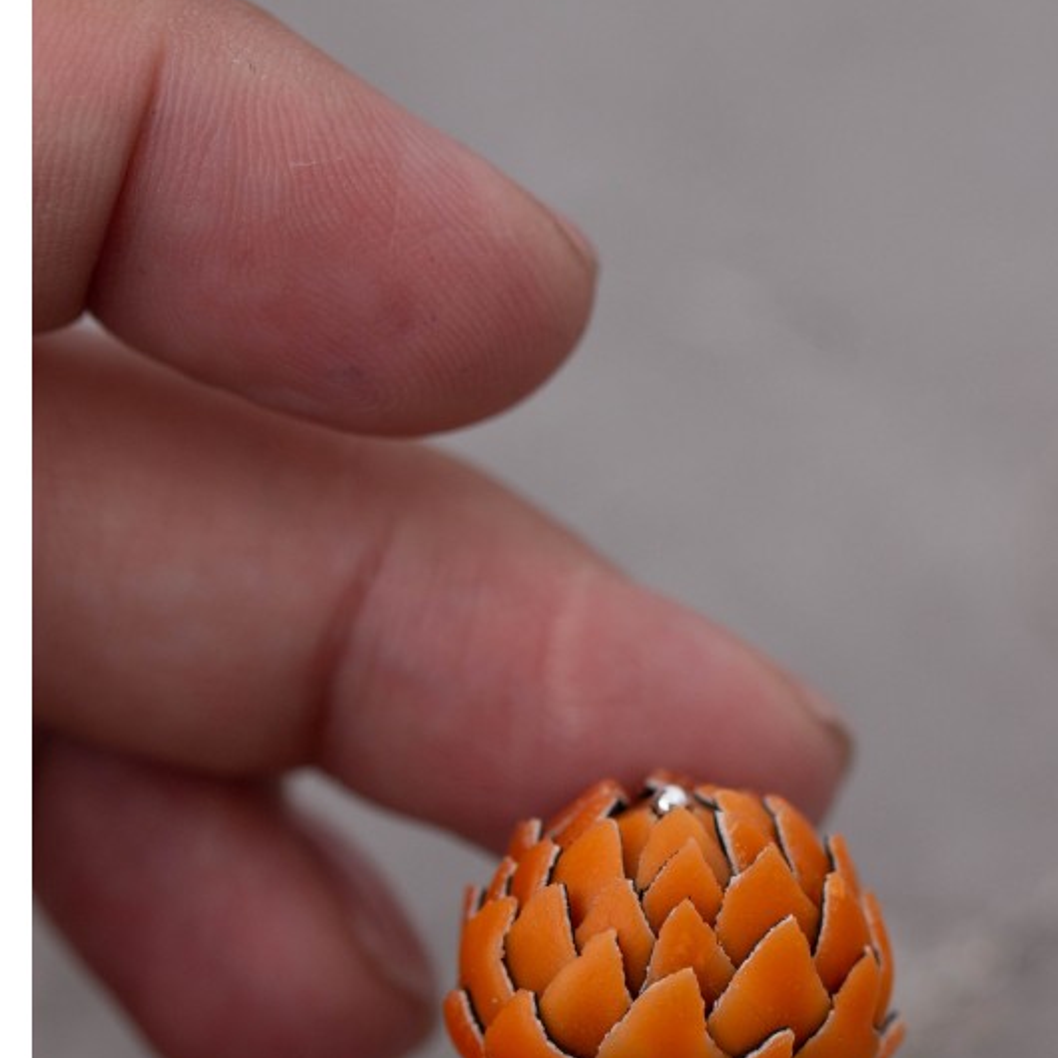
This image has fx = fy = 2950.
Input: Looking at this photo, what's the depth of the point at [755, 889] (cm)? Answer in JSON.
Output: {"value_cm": 13.8}
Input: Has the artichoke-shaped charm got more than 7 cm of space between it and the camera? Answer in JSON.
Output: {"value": true}
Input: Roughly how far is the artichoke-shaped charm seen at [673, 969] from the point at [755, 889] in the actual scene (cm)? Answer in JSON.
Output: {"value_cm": 0.6}
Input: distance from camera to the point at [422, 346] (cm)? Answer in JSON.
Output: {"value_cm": 15.7}
